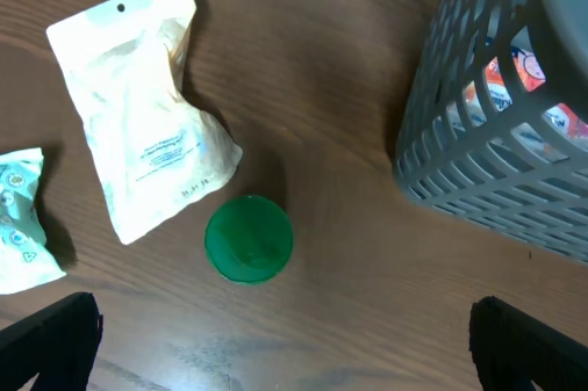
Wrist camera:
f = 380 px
| the green plastic lid L/R of the gripper | Left |
| the white pouch at (165, 152) horizontal offset from tool tip | Left by 4.1 inches |
| the white pouch at (165, 152) approach depth from the gripper tips | 9.3 inches |
| fingertips to the green plastic lid along approach axis | 6.4 inches |
